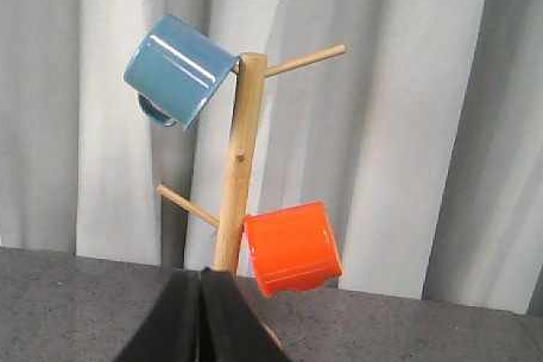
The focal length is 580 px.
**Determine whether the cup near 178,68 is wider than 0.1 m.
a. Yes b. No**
b

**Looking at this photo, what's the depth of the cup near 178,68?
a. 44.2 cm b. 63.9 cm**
a

